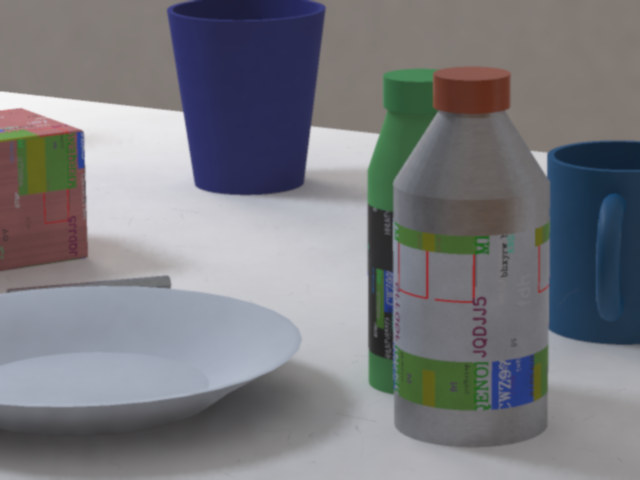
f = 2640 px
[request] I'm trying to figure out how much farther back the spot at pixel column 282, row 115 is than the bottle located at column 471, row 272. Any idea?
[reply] Roughly 0.44 m.
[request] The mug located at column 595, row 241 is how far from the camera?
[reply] Roughly 1.15 m.
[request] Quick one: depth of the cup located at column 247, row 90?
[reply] Roughly 1.43 m.
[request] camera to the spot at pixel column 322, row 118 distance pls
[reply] Roughly 4.13 m.
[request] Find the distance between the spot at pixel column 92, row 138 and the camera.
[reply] Roughly 1.61 m.
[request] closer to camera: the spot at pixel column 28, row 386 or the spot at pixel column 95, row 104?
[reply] The spot at pixel column 28, row 386.
